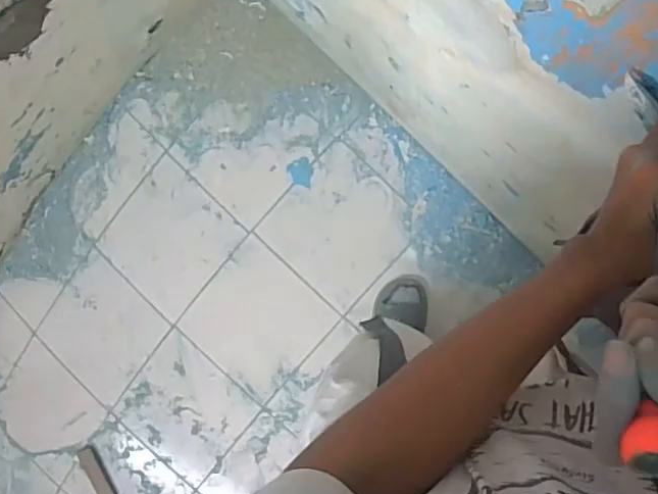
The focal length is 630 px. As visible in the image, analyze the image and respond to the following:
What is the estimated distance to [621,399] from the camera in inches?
10.17

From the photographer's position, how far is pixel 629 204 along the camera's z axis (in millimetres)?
383

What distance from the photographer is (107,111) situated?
1.498 m

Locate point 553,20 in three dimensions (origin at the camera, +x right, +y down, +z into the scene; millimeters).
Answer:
(181, -198, 489)

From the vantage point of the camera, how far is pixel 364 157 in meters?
1.473

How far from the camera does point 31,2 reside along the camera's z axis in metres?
0.969

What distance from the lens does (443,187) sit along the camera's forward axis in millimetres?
1453

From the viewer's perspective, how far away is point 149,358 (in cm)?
151.9

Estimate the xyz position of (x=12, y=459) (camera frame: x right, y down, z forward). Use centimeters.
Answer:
(-91.8, 53.5, 151.9)

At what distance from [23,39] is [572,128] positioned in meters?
0.961

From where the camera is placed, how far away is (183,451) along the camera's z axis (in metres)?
1.511

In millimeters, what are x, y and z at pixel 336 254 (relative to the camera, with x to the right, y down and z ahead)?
(19, 18, 1483)

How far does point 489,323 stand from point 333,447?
12.6 cm

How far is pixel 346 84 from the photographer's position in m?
1.469
